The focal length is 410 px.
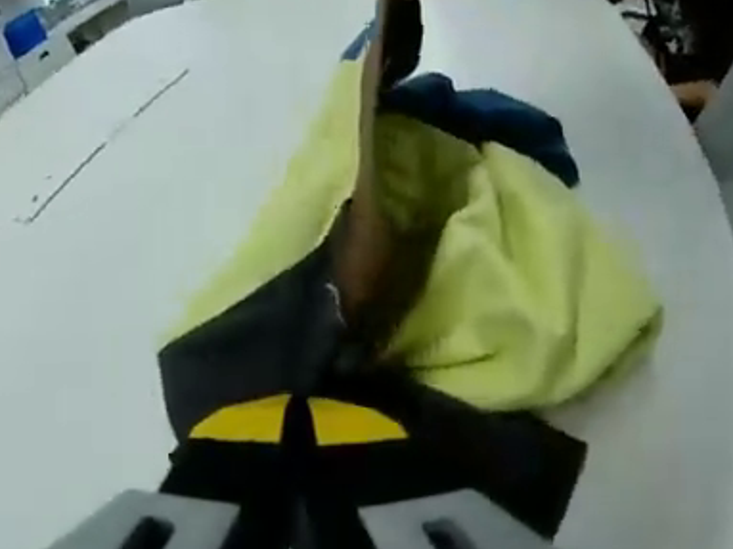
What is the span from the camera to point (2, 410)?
0.559ft

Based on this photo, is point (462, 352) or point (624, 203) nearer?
point (462, 352)

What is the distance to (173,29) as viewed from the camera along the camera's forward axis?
63.2cm

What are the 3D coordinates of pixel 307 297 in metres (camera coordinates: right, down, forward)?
(-0.022, 0.009, 0.150)

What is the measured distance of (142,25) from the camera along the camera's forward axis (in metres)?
0.75

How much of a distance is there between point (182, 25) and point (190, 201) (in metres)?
0.62

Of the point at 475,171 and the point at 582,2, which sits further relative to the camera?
the point at 582,2

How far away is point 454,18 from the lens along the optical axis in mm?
422

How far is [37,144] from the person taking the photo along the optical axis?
1.356 feet

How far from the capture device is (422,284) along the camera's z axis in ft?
0.52

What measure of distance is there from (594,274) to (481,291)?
0.06 meters

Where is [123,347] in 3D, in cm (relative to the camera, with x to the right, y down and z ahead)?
(-13.6, 4.6, 19.8)

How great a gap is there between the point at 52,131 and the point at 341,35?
1.444 ft

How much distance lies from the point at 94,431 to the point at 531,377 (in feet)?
0.68

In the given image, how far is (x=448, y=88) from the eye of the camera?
0.789 ft

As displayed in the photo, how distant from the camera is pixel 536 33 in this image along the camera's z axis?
14.76 inches

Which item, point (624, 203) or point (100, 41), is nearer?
point (624, 203)

